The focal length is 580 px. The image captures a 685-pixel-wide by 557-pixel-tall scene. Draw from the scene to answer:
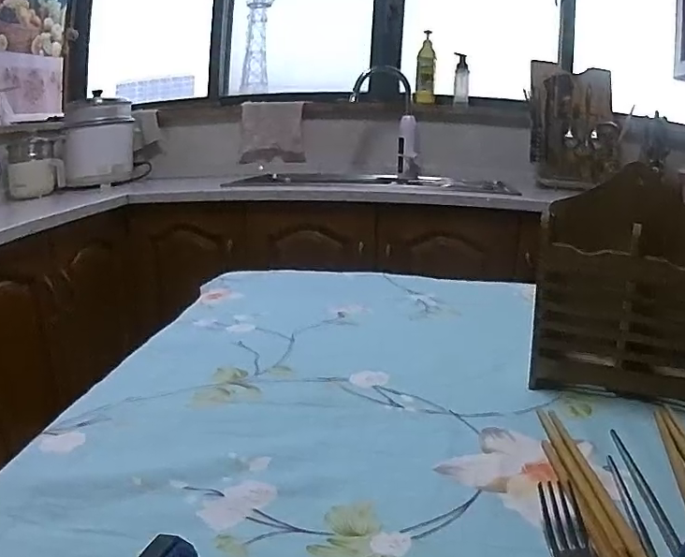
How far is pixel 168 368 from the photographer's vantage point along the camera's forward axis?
470mm

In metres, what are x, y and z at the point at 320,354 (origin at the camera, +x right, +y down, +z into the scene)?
(-0.020, 0.065, 0.503)

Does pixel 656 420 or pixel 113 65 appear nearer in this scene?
pixel 656 420

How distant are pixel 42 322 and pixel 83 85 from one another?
141.9 centimetres

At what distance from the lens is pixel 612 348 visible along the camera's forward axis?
0.402 m

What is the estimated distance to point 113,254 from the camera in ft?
4.981

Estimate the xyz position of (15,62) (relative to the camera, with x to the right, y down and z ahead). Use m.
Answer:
(-1.264, -0.860, 1.846)

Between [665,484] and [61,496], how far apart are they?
358 mm

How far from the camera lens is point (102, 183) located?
1.832m

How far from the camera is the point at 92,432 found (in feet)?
1.182

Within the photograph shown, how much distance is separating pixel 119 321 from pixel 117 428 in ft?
4.035

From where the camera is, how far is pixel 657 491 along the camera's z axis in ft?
0.927

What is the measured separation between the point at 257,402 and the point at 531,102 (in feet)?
5.315

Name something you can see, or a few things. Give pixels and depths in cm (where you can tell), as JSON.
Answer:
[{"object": "sink", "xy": [369, 181]}, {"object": "table", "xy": [275, 411], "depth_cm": 39.5}]

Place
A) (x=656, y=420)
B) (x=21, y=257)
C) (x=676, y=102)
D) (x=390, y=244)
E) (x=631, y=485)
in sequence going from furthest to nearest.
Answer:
(x=676, y=102) > (x=390, y=244) > (x=21, y=257) > (x=656, y=420) > (x=631, y=485)

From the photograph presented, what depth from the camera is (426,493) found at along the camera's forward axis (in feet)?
0.975

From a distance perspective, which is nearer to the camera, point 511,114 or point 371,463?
point 371,463

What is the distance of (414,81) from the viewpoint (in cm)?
195.4
